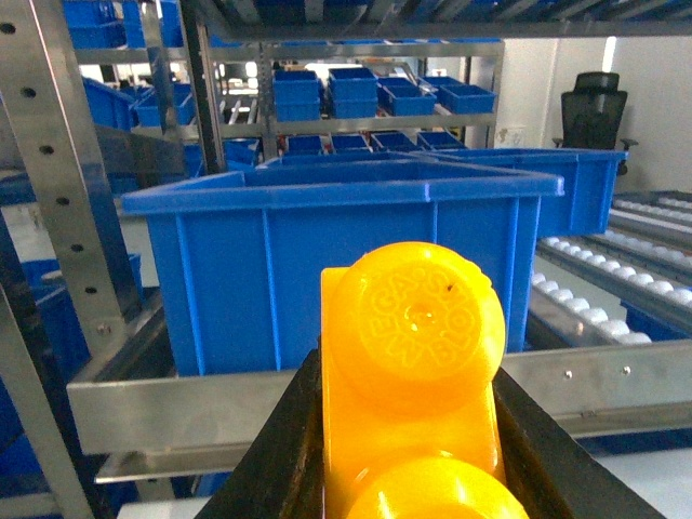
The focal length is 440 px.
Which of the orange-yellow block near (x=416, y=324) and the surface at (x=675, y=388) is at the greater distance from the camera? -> surface at (x=675, y=388)
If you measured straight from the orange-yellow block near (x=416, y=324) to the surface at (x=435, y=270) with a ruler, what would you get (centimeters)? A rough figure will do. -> 1
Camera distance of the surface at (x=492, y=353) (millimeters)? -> 67
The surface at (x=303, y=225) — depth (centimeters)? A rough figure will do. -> 34
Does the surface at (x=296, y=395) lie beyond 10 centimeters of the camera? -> no
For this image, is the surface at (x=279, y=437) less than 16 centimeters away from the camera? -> yes
